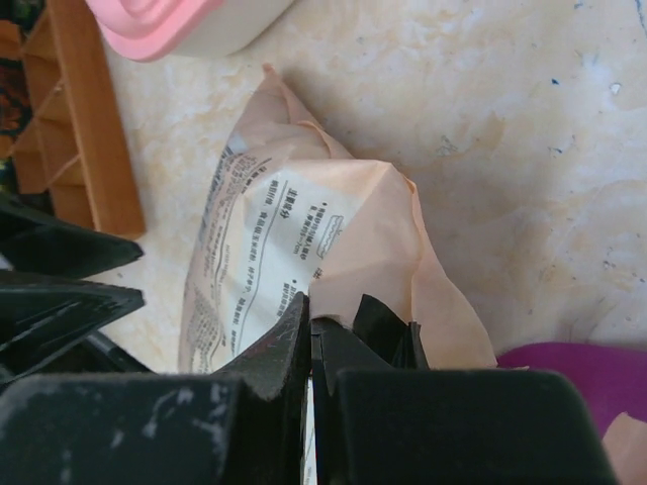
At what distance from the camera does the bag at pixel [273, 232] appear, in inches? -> Approximately 7.4 inches.
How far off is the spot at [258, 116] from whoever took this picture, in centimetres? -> That's 24.1 centimetres.
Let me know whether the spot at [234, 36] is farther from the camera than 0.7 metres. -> no
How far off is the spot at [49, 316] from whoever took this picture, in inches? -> I'd say 8.8 inches.
